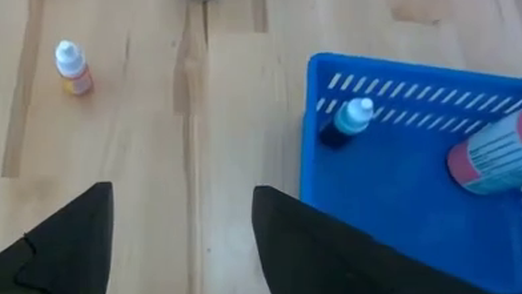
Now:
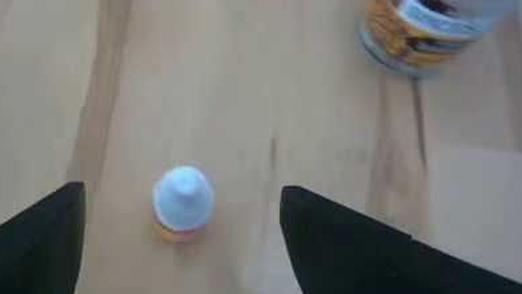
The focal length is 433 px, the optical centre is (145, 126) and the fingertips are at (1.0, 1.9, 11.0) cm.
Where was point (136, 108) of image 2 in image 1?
[53, 34]
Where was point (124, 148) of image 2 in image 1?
[47, 54]
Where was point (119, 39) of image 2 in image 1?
out of view
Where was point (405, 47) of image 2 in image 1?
out of view
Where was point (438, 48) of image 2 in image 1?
out of view
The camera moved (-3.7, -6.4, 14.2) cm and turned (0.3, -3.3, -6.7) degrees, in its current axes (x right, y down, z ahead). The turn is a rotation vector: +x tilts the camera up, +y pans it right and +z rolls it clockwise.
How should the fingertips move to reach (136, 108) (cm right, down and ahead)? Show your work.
Same point in image 1: (53, 34)
Lens distortion: small
With the camera's turn undone = (53, 34) rotated by (-0.3, 3.3, 6.7) degrees = (90, 29)
Shift in y = 29 − 108 = -79 px
Pixels from centre = 29 − 126 = -97 px
Depth = (focal length × move down − pixels from centre × move ahead) / shift = (433 × (-6.4) − (-97) × 14.2) / (-79) = (-2771.2 − (-1377.4)) / (-79) = -1393.8 / (-79) = 17.6 cm
Right of the camera = (x − centre x) × depth / focal length = (136 − 145) × 17.6 / 433 = -0.4 cm
Down from the camera = (y − centre y) × depth / focal length = (108 − 126) × 17.6 / 433 = -0.7 cm
Offset = (right, down, depth) − fingertips = (-0.4, -0.7, 17.6) − (1.0, 1.9, 11.0) = (-1.4, -2.6, 6.6) cm
If I closed now, would that point be between the fingertips? no
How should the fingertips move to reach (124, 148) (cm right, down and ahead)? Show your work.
Same point in image 1: (47, 54)
Lens distortion: small
With the camera's turn undone = (47, 54) rotated by (-0.3, 3.3, 6.7) degrees = (82, 48)
Shift in y = 48 − 148 = -100 px
Pixels from centre = 48 − 126 = -78 px
Depth = (focal length × move down − pixels from centre × move ahead) / shift = (433 × (-6.4) − (-78) × 14.2) / (-100) = (-2771.2 − (-1107.6)) / (-100) = -1663.6 / (-100) = 16.6 cm
Right of the camera = (x − centre x) × depth / focal length = (124 − 145) × 16.6 / 433 = -0.8 cm
Down from the camera = (y − centre y) × depth / focal length = (148 − 126) × 16.6 / 433 = 0.8 cm
Offset = (right, down, depth) − fingertips = (-0.8, 0.8, 16.6) − (1.0, 1.9, 11.0) = (-1.8, -1.1, 5.6) cm
If I closed now, would that point be between the fingertips? no
